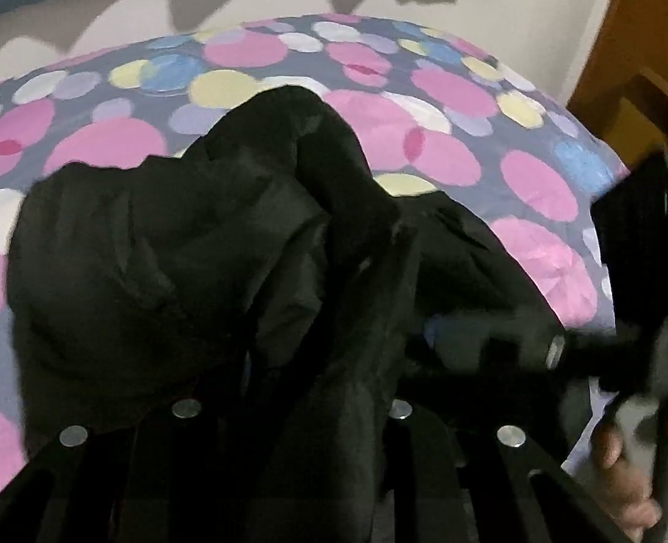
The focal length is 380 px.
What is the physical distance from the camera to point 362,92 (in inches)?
21.12

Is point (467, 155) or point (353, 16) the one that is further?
point (353, 16)

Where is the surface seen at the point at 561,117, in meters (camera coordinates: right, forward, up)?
(0.479, 0.628, 0.303)

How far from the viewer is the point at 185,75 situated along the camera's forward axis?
1.614 ft

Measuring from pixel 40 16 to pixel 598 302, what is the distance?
1.042 m

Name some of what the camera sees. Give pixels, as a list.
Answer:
- large black puffer jacket (185, 265)

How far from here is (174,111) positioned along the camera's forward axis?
440 millimetres

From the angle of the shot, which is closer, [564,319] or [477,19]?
[564,319]

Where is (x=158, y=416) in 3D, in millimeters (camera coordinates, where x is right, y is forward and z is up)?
(-37, 70, -32)

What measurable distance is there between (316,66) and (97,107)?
14.11 inches

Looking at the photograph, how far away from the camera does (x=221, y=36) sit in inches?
22.66

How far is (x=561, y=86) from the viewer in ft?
5.647

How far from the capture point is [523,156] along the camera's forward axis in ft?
1.686

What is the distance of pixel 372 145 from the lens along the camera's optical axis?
45.5 centimetres

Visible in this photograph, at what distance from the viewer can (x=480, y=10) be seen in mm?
1054

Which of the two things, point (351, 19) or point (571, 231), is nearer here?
point (571, 231)

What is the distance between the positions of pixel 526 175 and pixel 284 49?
455mm

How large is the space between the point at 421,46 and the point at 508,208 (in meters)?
0.526
